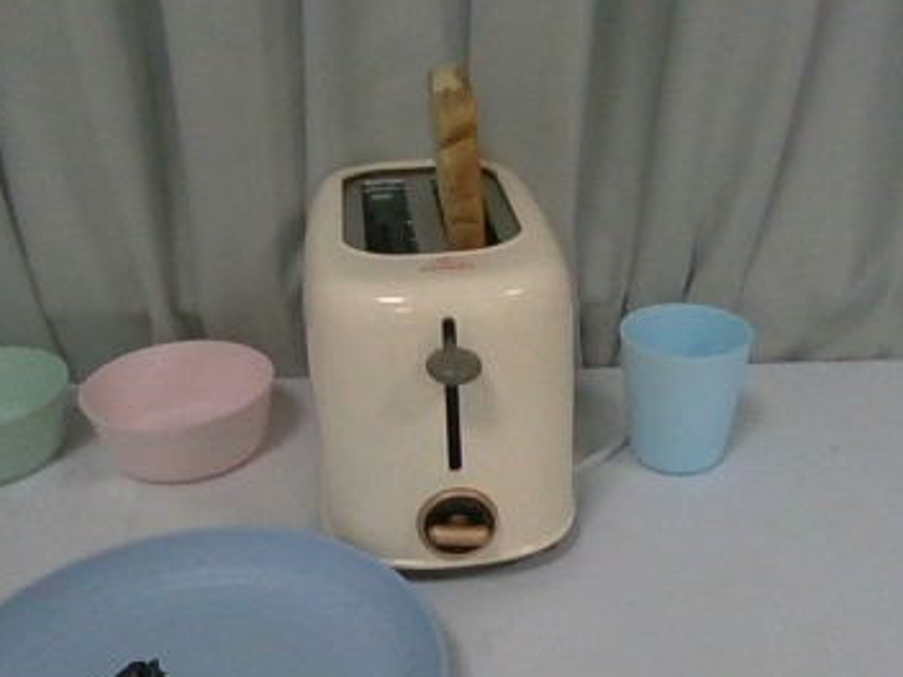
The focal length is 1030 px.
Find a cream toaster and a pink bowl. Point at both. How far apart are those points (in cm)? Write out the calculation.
Cream toaster: pixel (442, 350), depth ≈ 45.6 cm
Pink bowl: pixel (203, 393), depth ≈ 67.7 cm
Gap across the image ≈ 16.1 cm
Depth gap = 67.7 - 45.6 = 22.1 cm
Total distance = sqrt(gap across the image^2 + depth gap^2) = sqrt(16.1^2 + 22.1^2) = 27.3 cm
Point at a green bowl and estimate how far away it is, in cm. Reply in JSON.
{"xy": [3, 437], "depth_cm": 60.4}
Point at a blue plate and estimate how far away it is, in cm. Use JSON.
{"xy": [298, 655], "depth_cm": 48.0}
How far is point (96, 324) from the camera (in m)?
0.693
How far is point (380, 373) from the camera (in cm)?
47.0
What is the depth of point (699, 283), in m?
0.676
